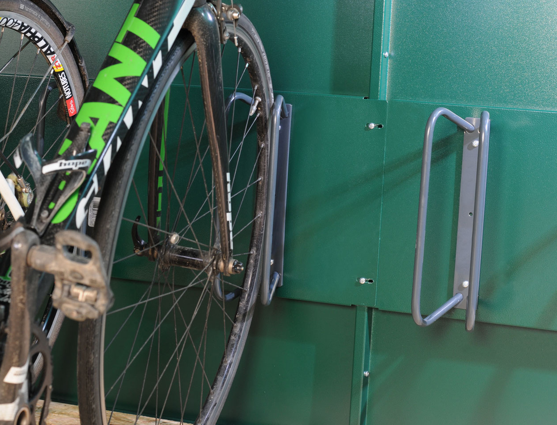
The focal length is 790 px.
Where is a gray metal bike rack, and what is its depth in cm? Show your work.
Position in the image: (465, 216)
Edges: (466, 328), (468, 118)
Apparent span = √((468 - 466)² + (328 - 118)²) = 210 px
Real span ≈ 32.5 cm
Depth = focal length × real span / apparent span = 790 × 32.5 / 210 = 122.3 cm
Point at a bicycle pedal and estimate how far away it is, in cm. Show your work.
Position in the image: (74, 275)
Edges: (55, 235), (98, 316)
Apparent span = √((98 - 55)² + (316 - 235)²) = 92 px
Real span ≈ 8.8 cm
Depth = focal length × real span / apparent span = 790 × 8.8 / 92 = 75.6 cm
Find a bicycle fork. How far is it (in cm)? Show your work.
Position in the image: (219, 161)
Edges: (187, 266), (207, 7)
Apparent span = √((207 - 187)² + (266 - 7)²) = 260 px
Real span ≈ 34.9 cm
Depth = focal length × real span / apparent span = 790 × 34.9 / 260 = 106.0 cm
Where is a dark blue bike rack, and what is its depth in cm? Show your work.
Position in the image: (276, 198)
Edges: (268, 304), (281, 96)
Apparent span = √((281 - 268)² + (304 - 96)²) = 208 px
Real span ≈ 34.3 cm
Depth = focal length × real span / apparent span = 790 × 34.3 / 208 = 130.3 cm
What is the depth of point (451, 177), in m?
1.279
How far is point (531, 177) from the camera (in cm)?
124.5
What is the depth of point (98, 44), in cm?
138.0
